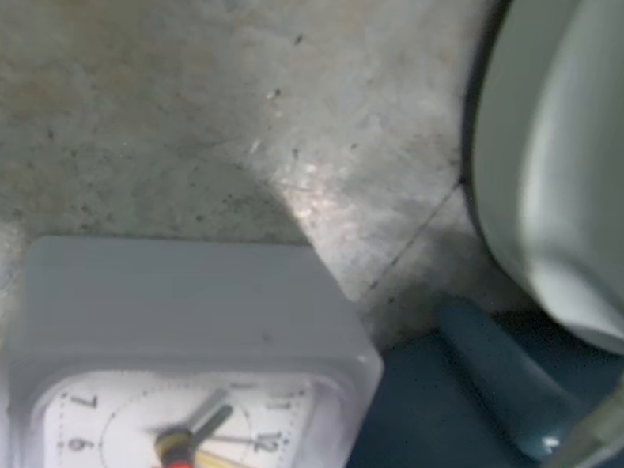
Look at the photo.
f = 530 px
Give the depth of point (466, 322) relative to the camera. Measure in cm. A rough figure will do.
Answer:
approx. 13 centimeters
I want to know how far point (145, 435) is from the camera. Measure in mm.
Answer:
approx. 93 millimeters
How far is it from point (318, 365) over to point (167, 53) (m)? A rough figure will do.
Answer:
approx. 0.05 meters
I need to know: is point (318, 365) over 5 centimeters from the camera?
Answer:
yes
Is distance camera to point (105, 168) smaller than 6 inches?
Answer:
yes
